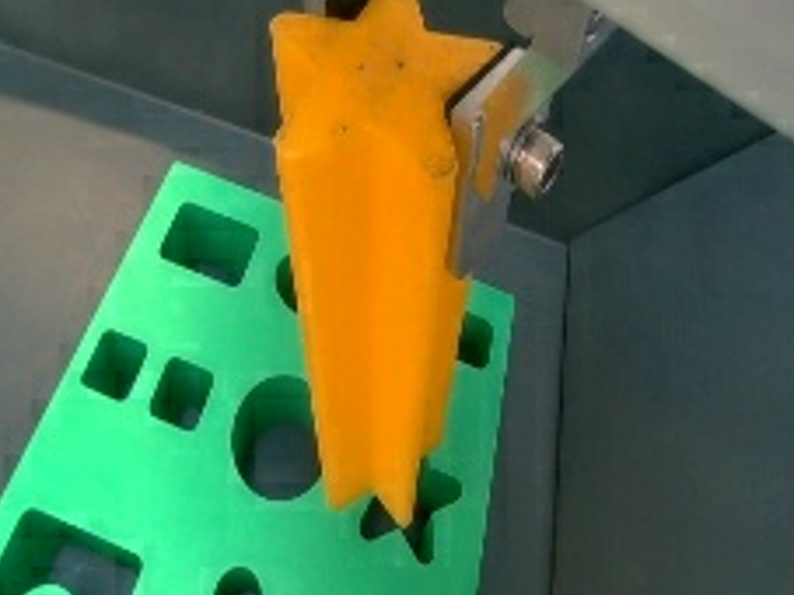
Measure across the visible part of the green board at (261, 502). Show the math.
Physical size ~ 22.7 cm
Opposite edges: (46, 415), (474, 589)
Size in pixels = sqrt((474 - 46)**2 + (589 - 415)**2) = 462 px
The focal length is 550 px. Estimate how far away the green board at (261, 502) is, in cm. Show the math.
Distance from the camera = focal length * physical size / size in pixels = 550 * 22.7 / 462 = 27.0 cm
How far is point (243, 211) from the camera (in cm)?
34.5
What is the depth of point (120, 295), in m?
0.310
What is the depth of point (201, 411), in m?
0.326
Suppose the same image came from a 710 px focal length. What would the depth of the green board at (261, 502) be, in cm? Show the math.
Distance from the camera = focal length * physical size / size in pixels = 710 * 22.7 / 462 = 34.9 cm
